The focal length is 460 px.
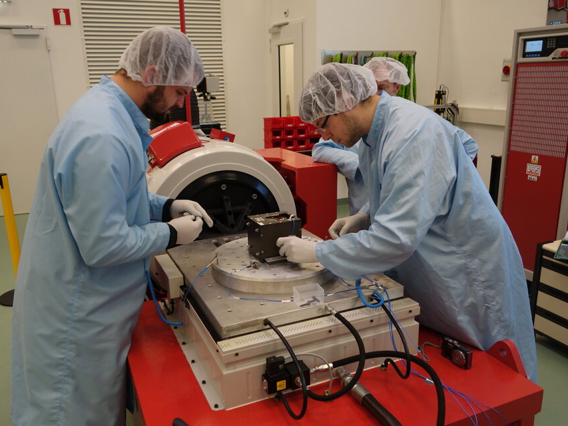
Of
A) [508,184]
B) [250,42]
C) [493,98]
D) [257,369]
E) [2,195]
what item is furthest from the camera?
[250,42]

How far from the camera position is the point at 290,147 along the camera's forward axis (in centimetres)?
366

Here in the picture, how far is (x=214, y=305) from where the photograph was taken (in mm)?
1081

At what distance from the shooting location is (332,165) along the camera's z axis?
2012mm

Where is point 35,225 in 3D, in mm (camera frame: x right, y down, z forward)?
(-607, 32, 1127)

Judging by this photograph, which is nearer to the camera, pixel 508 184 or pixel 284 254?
pixel 284 254

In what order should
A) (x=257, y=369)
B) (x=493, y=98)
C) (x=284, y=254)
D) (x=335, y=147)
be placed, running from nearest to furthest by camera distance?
(x=257, y=369) < (x=284, y=254) < (x=335, y=147) < (x=493, y=98)

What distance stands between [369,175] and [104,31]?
15.3 ft

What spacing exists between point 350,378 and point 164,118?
841mm

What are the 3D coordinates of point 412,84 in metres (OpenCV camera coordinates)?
(1.36, -1.36, 4.93)

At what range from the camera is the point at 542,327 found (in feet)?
8.08

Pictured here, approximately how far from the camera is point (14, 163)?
16.8 ft

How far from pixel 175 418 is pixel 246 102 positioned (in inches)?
205

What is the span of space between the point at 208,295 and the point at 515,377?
76 centimetres

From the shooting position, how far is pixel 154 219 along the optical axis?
1.52m

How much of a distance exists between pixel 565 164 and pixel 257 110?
12.6 feet

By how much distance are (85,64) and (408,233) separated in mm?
4972

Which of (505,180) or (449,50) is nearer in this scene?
(505,180)

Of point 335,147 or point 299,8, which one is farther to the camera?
point 299,8

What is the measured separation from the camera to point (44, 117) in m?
5.09

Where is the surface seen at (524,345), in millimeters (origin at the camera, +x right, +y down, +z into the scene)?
(701, 388, 1362)

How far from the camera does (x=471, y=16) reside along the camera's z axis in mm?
4583

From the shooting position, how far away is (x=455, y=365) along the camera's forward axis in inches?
44.9
